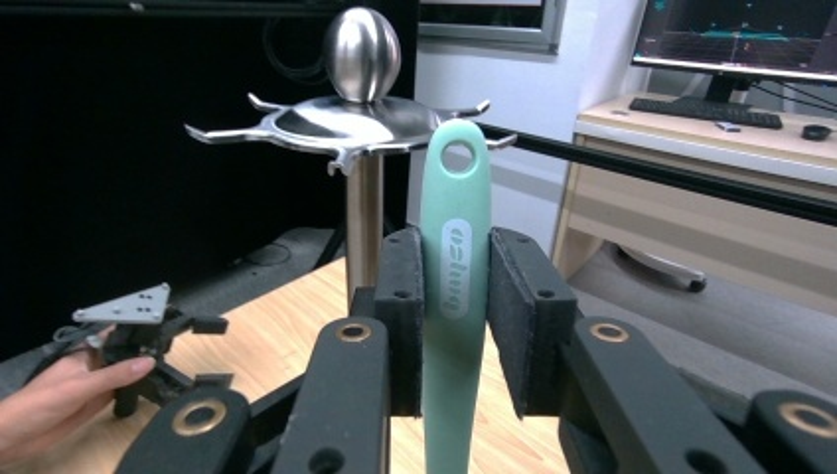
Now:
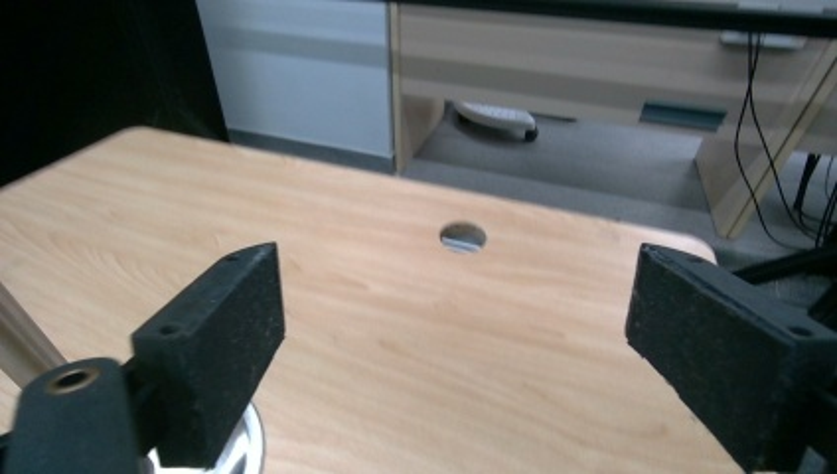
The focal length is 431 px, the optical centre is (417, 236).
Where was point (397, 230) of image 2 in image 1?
hidden
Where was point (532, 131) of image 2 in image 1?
[699, 282]
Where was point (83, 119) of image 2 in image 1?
[303, 198]
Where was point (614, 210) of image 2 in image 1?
hidden
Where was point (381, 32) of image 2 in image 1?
[561, 173]
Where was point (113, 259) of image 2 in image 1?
hidden
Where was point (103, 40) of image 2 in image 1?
hidden
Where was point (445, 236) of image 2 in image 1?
hidden
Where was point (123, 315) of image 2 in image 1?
hidden
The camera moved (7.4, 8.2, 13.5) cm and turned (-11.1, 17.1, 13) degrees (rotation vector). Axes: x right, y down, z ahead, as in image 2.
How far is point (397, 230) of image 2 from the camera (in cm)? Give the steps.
Same point in image 1: hidden, so can't triangulate
Estimated depth ≈ 46.3 cm
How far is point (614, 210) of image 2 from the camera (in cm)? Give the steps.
Same point in image 1: hidden, so can't triangulate
Estimated depth ≈ 151.7 cm
